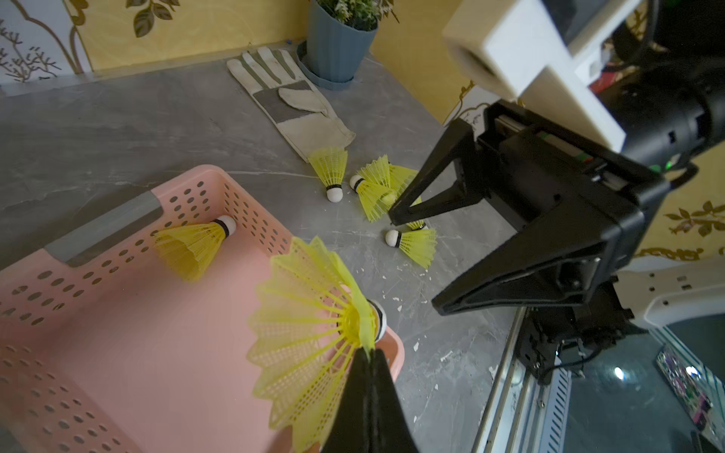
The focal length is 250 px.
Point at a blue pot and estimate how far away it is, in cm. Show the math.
Location: (338, 44)
Edges: (308, 34), (361, 59)
Span in pixels = sqrt((361 - 308)^2 + (59 - 34)^2) = 59 px
True span ≈ 11.0 cm
Distance from the camera = focal length * true span / span in pixels = 250 * 11.0 / 59 = 46.6 cm
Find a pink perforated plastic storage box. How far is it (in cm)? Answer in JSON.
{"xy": [127, 372], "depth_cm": 24.1}
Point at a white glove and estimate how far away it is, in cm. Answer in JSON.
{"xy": [290, 99], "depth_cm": 47.6}
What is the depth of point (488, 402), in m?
0.378
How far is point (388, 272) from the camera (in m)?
0.405
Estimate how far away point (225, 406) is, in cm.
25.7
